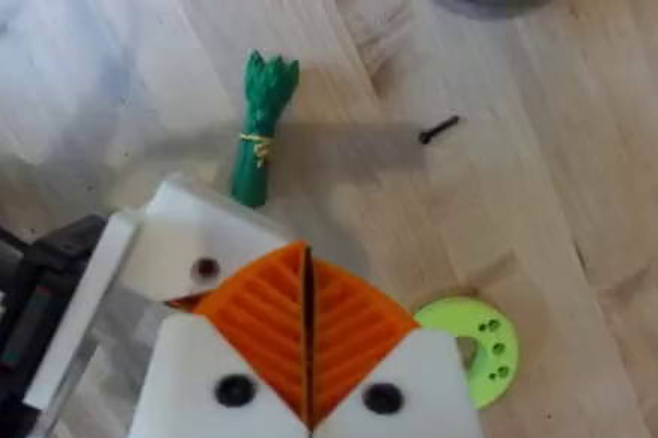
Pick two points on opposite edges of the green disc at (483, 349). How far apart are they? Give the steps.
Real span ~ 8.2 cm
Edges: (448, 299), (508, 386)
Span in the image = sqrt((508 - 448)**2 + (386 - 299)**2) = 106 px
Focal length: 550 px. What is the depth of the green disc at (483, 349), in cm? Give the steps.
Depth = focal length * real span / span in the image = 550 * 8.2 / 106 = 42.5 cm
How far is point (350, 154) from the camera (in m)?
0.386
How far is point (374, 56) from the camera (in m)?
0.374
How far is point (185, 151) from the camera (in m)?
0.377
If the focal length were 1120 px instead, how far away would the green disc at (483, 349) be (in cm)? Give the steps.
Depth = focal length * real span / span in the image = 1120 * 8.2 / 106 = 86.6 cm
